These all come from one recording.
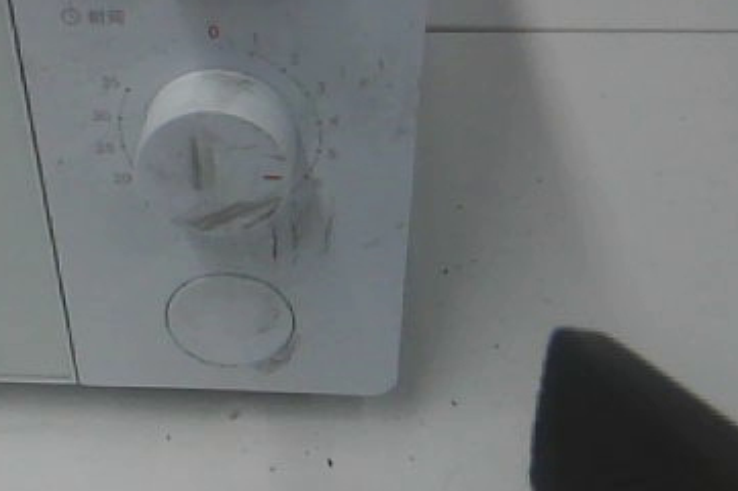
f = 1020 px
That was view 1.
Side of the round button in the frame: left.
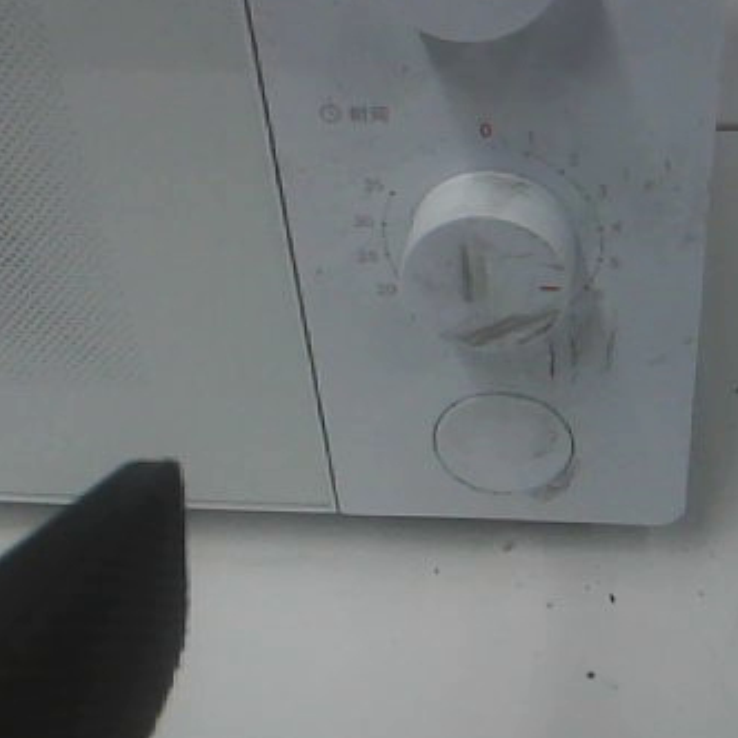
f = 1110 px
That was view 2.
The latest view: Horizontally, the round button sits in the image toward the right.
